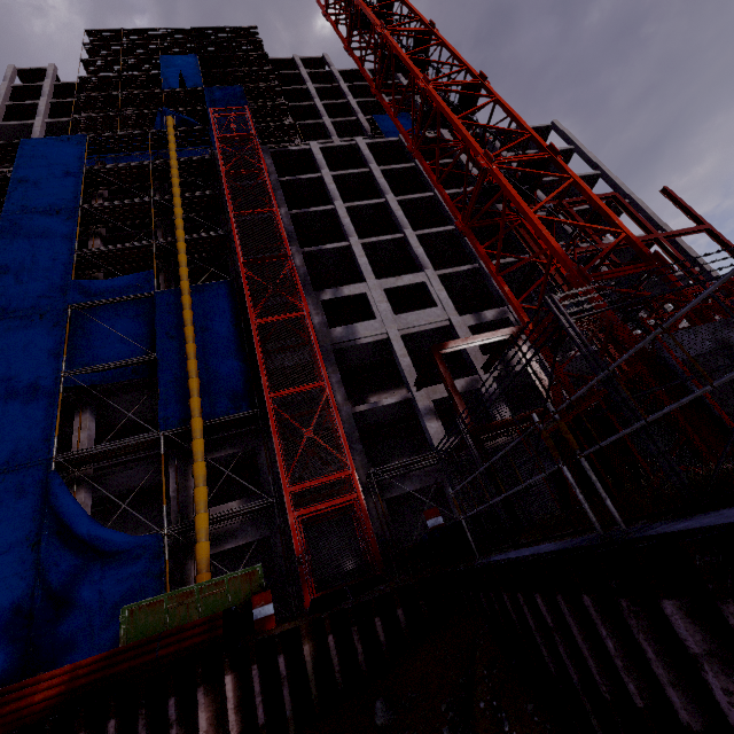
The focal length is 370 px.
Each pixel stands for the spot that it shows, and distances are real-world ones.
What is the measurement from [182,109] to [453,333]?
35638 mm

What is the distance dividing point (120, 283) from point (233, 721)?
19535 mm

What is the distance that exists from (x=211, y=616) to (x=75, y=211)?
24.5m

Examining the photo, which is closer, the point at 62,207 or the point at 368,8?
the point at 368,8

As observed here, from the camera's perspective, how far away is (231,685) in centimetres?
691

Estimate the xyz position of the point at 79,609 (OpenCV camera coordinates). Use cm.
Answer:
(-950, 802, 1214)

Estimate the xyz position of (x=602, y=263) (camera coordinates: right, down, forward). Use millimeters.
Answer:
(6944, -3058, 10812)

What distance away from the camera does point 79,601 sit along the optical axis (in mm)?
12203

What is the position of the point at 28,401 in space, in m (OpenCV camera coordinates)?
(-14.43, 1.49, 15.62)

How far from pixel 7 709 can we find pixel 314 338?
530 inches

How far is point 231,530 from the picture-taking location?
15.4m

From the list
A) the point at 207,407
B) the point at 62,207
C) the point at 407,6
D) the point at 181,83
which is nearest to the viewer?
the point at 207,407

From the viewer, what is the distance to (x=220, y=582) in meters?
10.8

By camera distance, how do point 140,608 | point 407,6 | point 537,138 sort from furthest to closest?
point 407,6 > point 537,138 > point 140,608

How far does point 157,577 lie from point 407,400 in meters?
12.9

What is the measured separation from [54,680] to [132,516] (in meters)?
13.7

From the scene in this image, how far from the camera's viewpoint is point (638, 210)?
29.8m

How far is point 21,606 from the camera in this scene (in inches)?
476

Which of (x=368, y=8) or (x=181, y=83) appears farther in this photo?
(x=181, y=83)

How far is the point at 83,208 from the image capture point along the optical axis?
22.1 metres

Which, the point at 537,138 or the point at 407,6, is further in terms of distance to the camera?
the point at 407,6

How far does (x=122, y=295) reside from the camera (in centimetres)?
1883

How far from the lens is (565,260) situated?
29.8 feet
